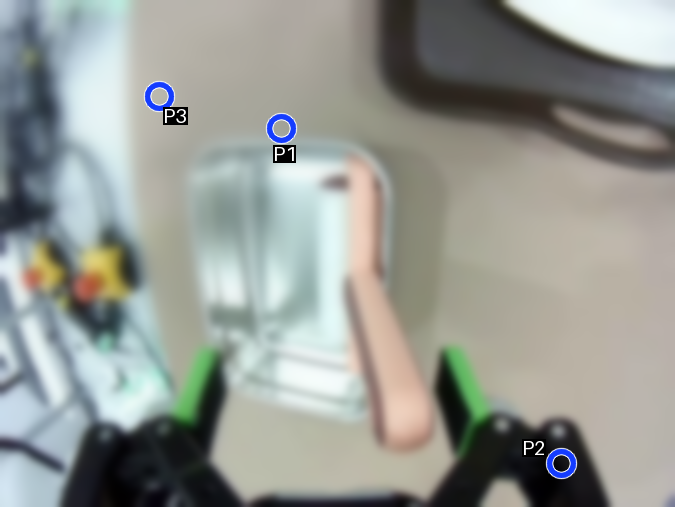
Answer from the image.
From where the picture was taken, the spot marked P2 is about 7.3 centimeters away.
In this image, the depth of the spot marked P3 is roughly 27.9 centimeters.
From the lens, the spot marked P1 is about 25.6 centimeters away.
